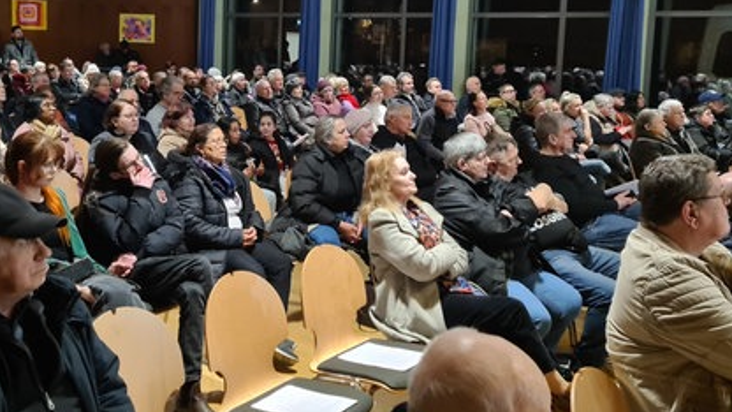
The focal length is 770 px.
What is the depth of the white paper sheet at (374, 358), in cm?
296.3
